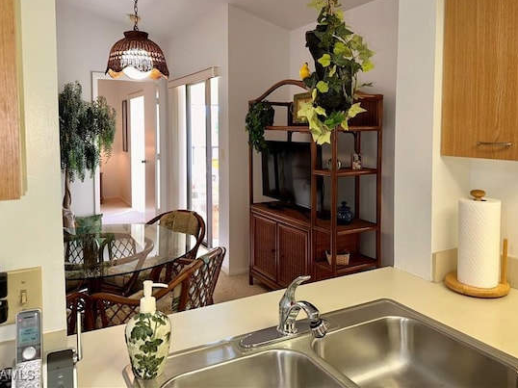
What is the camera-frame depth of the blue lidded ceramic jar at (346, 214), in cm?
339.6
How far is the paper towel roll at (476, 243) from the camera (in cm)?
149.6
